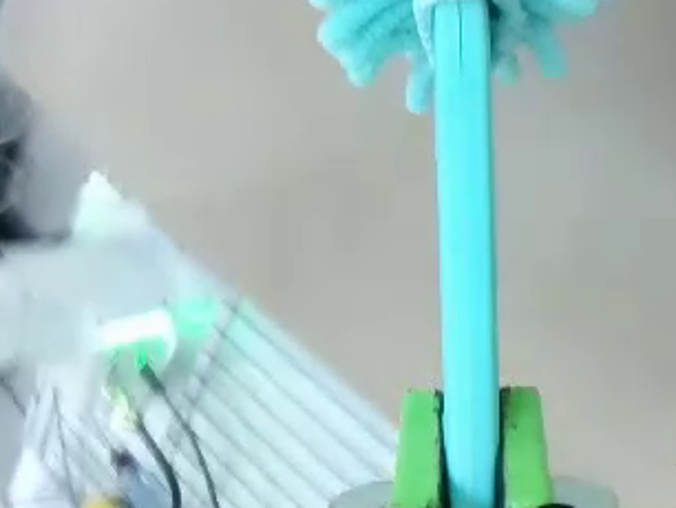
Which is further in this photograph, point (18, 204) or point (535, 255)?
point (18, 204)

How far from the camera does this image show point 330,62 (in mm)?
508

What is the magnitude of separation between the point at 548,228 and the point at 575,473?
0.141 metres

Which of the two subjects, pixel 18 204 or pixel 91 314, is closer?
pixel 91 314

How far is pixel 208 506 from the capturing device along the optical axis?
81.1cm

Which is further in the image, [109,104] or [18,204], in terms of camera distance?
[18,204]

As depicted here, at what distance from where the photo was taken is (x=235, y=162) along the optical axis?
1.845ft

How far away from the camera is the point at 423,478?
118mm

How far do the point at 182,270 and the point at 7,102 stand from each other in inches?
67.18

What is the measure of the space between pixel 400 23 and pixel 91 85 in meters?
0.569

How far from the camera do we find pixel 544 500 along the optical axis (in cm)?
11.2

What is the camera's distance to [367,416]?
68.6 cm

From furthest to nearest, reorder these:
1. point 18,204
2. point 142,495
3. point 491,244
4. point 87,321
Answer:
point 18,204 > point 142,495 > point 87,321 > point 491,244

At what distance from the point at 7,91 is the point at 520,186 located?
6.947 feet

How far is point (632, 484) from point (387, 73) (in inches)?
11.19

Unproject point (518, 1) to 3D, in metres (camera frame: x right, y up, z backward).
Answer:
(0.033, 0.047, -0.139)

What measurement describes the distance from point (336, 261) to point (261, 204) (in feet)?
0.240

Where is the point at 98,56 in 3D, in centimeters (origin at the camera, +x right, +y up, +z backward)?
(-20.8, 16.6, -65.0)

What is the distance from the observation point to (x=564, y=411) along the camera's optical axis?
0.431m

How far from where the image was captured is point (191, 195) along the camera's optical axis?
58.9 cm

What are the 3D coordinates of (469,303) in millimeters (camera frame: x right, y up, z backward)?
(21, -8, -127)

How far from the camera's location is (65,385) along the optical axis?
0.780 m

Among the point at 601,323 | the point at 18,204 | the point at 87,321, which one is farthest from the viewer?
the point at 18,204
